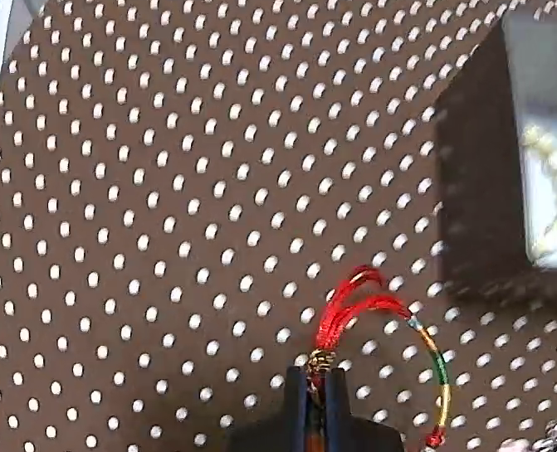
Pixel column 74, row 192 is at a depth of nineteen centimetres.
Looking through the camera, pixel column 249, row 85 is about twenty-one centimetres away.
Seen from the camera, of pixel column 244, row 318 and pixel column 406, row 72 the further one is pixel column 406, row 72.
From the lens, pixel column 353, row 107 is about twenty-one centimetres away.
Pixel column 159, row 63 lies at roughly twenty-one centimetres from the camera.
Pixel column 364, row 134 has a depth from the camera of twenty-one centimetres.
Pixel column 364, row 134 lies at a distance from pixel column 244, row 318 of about nine centimetres.
